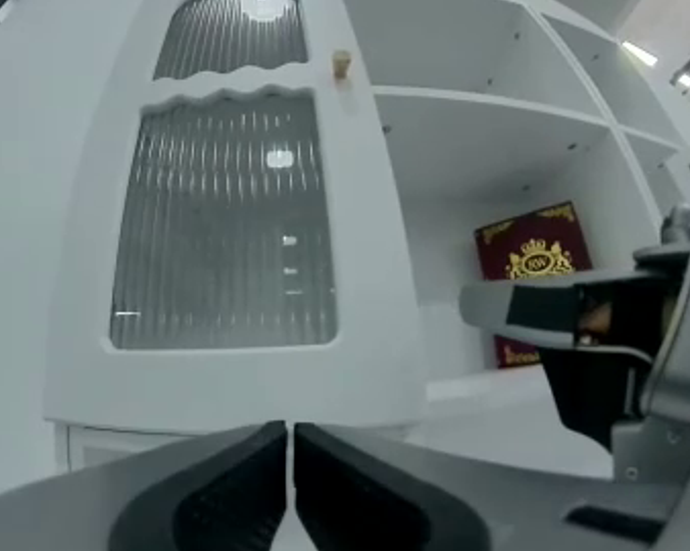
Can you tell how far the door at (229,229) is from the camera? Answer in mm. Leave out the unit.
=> 240
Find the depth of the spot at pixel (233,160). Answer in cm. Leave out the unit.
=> 25.9
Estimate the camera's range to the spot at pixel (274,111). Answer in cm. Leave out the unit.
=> 28.0
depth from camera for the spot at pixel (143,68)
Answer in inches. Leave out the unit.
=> 10.7
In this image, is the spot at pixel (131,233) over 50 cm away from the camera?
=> No
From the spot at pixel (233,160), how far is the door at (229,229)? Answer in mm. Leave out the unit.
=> 71
